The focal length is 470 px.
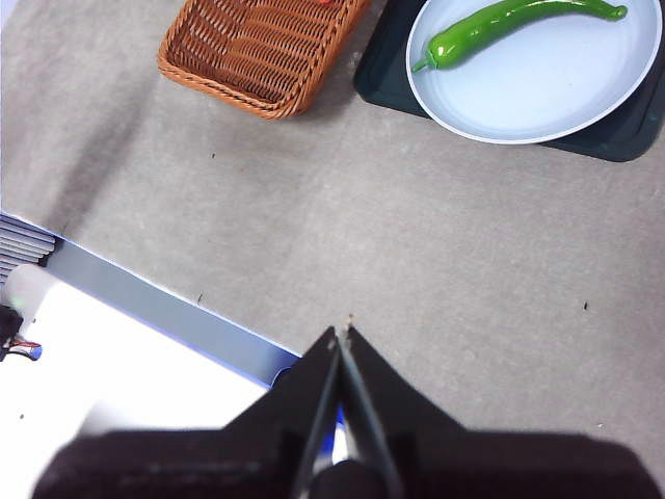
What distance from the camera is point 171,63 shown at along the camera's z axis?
0.511 m

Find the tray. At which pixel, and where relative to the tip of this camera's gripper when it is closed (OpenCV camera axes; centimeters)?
[379,73], offset (3.7, -20.2, 34.0)

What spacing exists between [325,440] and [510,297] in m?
0.307

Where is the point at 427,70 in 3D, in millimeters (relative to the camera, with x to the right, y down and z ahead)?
(80, -165, 435)

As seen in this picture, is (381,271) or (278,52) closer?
(381,271)

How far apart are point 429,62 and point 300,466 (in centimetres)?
41.6

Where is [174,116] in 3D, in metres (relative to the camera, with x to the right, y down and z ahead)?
(-0.196, -0.154, 0.553)

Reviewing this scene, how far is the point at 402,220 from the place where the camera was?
42.2 centimetres

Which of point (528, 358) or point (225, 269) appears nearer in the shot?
point (528, 358)

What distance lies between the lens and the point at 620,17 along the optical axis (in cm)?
38.7

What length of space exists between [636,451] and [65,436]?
0.525m

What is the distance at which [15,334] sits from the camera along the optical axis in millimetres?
552

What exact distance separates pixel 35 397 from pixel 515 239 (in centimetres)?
53.1

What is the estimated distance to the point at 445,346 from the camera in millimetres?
382

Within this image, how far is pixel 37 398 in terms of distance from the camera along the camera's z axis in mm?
522

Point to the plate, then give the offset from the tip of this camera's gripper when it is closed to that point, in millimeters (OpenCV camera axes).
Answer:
(540, 94), offset (170, -161, 278)

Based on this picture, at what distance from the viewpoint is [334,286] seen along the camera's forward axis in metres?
0.429

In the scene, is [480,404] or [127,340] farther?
[127,340]

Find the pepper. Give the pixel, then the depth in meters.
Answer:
(520, 23), 0.412 meters

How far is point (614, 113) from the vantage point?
0.379 m
